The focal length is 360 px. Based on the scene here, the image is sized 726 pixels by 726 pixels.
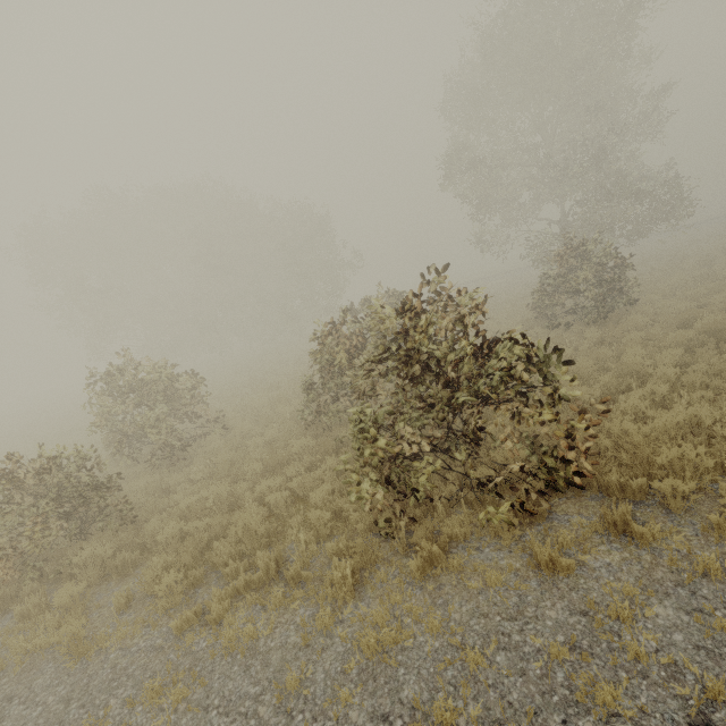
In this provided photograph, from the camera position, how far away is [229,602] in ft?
16.9

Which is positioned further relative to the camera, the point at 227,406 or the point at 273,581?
the point at 227,406

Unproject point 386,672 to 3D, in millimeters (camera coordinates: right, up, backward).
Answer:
(240, -3185, -3740)

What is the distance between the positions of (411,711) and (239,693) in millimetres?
1908

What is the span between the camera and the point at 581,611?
3797 millimetres

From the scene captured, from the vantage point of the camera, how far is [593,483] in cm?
539

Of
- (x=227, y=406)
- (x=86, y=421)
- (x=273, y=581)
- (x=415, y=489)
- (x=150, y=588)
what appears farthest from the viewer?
(x=86, y=421)

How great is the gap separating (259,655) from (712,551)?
17.4ft

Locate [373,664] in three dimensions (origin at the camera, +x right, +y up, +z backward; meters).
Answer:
(0.11, -3.20, -3.85)

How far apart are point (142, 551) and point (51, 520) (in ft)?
5.92

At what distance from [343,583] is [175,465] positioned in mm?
8147

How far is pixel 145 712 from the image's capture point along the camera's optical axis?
158 inches

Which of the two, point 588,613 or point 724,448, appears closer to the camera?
point 588,613

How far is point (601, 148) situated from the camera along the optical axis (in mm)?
18266

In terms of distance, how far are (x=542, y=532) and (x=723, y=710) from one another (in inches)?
86.7

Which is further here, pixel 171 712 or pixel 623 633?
pixel 171 712

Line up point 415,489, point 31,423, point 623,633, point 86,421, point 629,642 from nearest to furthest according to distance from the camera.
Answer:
1. point 629,642
2. point 623,633
3. point 415,489
4. point 86,421
5. point 31,423

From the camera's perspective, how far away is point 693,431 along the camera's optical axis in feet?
20.2

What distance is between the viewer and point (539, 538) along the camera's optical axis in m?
4.87

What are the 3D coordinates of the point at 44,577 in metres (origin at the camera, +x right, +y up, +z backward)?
(-6.41, -4.33, -7.31)

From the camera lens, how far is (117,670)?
15.2 ft
